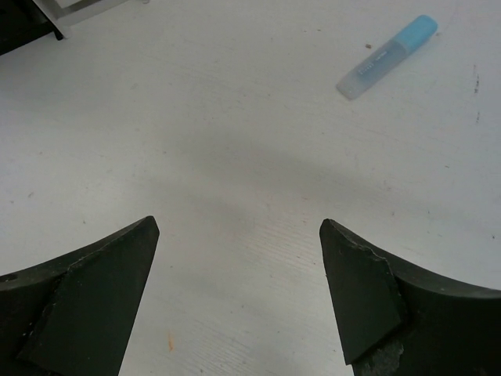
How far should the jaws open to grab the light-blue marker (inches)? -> 0.9 inches.
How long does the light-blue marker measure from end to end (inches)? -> 4.7 inches.
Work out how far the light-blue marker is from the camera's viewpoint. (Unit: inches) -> 11.9 inches.
